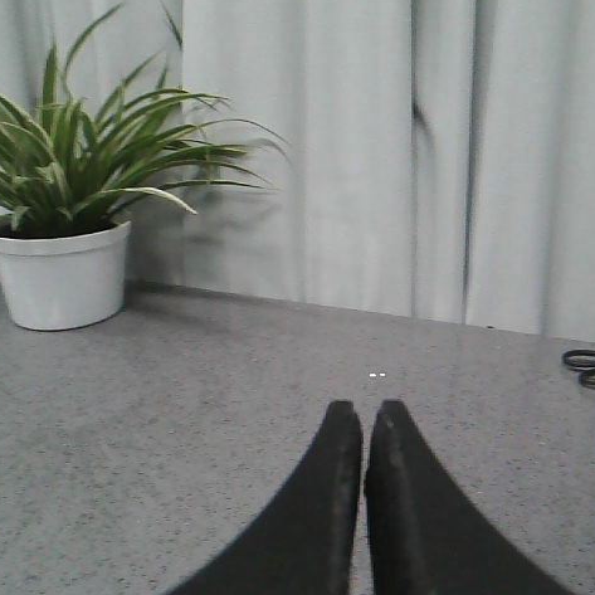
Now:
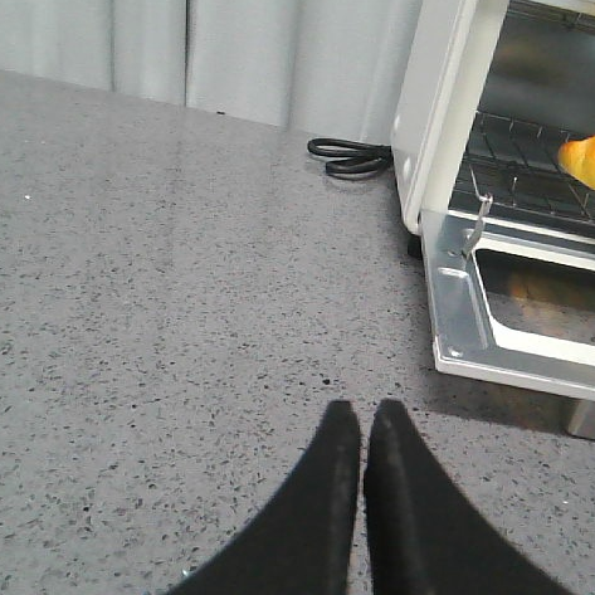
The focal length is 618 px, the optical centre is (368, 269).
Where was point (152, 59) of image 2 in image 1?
[440, 293]
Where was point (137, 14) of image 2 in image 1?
[431, 265]
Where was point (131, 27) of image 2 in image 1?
[426, 273]
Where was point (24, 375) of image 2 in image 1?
hidden
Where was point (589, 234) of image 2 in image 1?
out of view
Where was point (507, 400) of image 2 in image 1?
out of view
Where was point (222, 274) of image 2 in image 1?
[513, 487]
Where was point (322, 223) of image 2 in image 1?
[581, 436]
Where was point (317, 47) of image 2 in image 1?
[564, 275]
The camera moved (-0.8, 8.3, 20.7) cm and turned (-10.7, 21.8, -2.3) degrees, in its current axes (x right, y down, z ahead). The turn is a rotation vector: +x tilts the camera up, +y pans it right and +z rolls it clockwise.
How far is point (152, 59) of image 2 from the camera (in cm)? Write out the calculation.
Match in image 1: (440, 293)
Lens distortion: small
Without the rotation = (440, 293) rotated by (10.7, -21.8, 2.3) degrees = (201, 173)
Shift in y = 173 − 59 = 114 px
Pixels from centre = 173 − 269 = -96 px
Depth = (focal length × move down − pixels from centre × move ahead) / shift = (618 × 8.3 − (-96) × 20.7) / 114 = (5129.4 − (-1987.2)) / 114 = 7116.6 / 114 = 62.4 cm
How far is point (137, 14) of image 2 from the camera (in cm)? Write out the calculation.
Match in image 1: (431, 265)
Lens distortion: small
Without the rotation = (431, 265) rotated by (10.7, -21.8, 2.3) degrees = (192, 142)
Shift in y = 142 − 14 = 128 px
Pixels from centre = 142 − 269 = -127 px
Depth = (focal length × move down − pixels from centre × move ahead) / shift = (618 × 8.3 − (-127) × 20.7) / 128 = (5129.4 − (-2628.9)) / 128 = 7758.3 / 128 = 60.6 cm
